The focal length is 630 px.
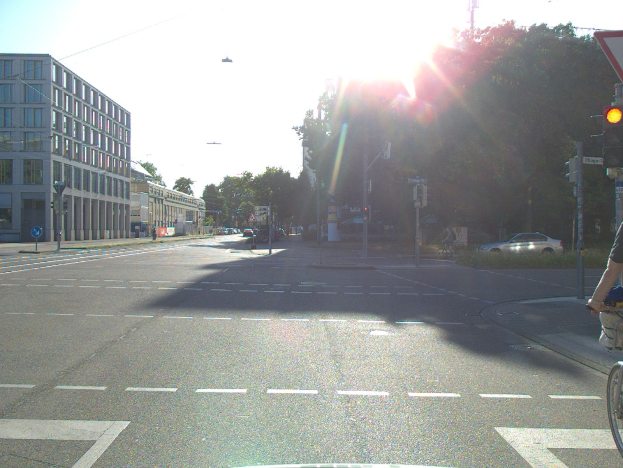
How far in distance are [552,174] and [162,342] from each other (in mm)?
38908

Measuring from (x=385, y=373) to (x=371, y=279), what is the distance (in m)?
13.1

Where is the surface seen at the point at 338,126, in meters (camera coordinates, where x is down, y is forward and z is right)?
(-9.24, 56.56, 2.47)

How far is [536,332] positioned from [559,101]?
37.5 metres

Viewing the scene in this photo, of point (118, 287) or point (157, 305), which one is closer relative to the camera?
point (157, 305)

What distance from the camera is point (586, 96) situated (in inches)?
1687

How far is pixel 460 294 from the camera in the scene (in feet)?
53.0

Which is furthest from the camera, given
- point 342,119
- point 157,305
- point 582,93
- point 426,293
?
point 342,119

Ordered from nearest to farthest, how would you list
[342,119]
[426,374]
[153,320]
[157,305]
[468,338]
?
[426,374]
[468,338]
[153,320]
[157,305]
[342,119]

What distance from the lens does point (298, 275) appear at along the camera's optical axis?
833 inches

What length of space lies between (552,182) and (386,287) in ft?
96.3

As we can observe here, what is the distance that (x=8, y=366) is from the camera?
7085 millimetres

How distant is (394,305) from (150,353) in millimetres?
6926

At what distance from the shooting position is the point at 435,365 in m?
7.62

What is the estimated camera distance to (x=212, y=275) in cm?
2084

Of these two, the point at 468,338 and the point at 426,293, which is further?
the point at 426,293

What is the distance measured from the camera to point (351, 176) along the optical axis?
4940 cm

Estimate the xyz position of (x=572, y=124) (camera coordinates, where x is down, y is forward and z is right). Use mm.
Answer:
(-7226, 43546, 18163)

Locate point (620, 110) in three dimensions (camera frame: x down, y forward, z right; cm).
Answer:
(-157, 837, 413)

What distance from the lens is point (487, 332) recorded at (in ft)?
33.7

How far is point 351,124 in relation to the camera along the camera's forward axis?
46.8 meters

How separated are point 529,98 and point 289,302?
33248 mm

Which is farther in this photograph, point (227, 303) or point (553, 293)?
point (553, 293)
